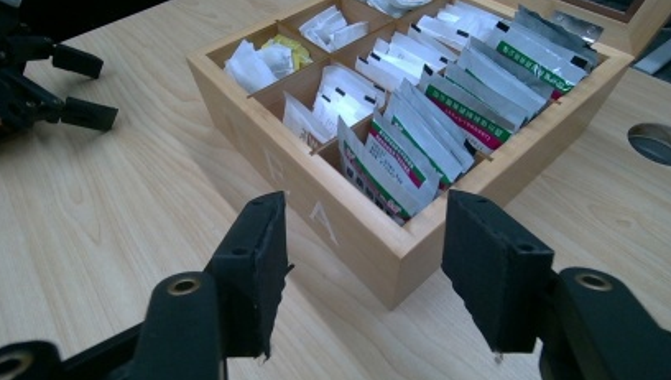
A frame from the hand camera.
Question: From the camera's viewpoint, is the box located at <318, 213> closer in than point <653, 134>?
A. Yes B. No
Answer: A.

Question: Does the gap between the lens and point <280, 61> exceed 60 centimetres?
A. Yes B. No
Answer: B.

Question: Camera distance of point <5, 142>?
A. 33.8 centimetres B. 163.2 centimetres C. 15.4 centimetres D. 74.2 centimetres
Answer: A.

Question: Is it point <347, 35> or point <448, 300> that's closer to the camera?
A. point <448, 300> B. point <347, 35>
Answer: A.

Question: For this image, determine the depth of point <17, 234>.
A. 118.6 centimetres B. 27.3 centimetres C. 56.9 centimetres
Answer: B.

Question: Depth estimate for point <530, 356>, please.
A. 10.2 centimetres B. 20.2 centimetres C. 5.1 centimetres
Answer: B.

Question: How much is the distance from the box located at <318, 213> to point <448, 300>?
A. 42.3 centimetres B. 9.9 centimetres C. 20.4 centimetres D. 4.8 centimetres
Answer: B.

